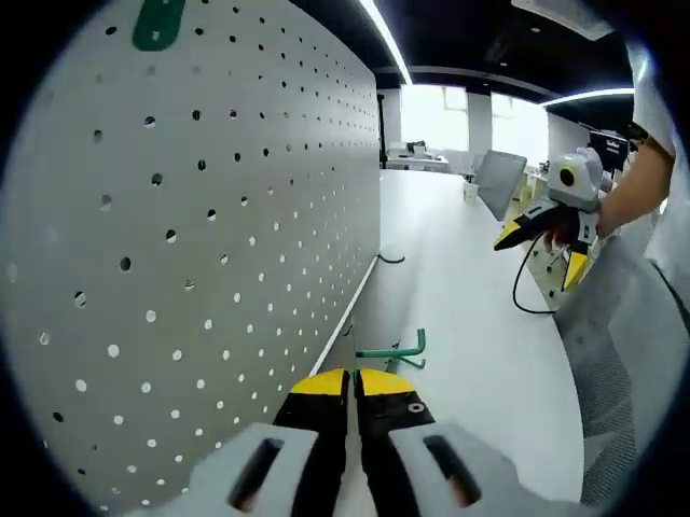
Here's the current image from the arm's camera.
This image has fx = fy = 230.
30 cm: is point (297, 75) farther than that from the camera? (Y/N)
N

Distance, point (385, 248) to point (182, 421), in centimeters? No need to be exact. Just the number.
49

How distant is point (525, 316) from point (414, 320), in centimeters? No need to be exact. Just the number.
20

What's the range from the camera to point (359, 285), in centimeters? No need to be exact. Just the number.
38

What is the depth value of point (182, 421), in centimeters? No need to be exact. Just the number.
8

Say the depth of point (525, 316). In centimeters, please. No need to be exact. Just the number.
28

